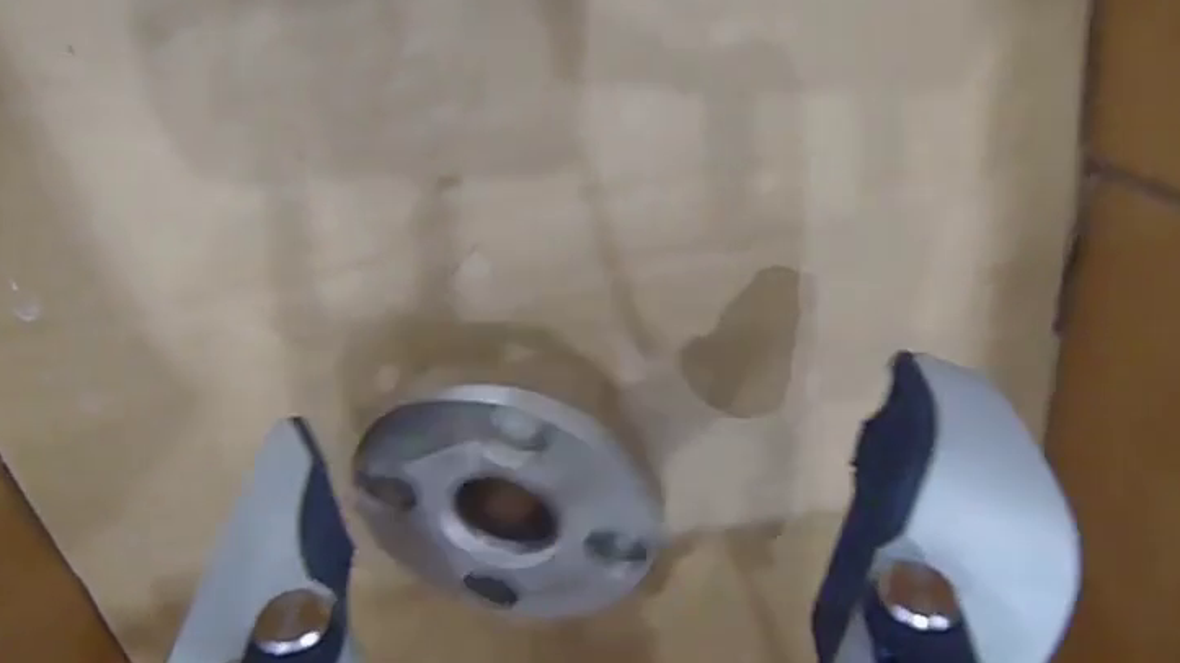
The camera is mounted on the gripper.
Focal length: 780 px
Would the round metal flange go between two walls 5 inches apart? Reply YES or NO.
YES.
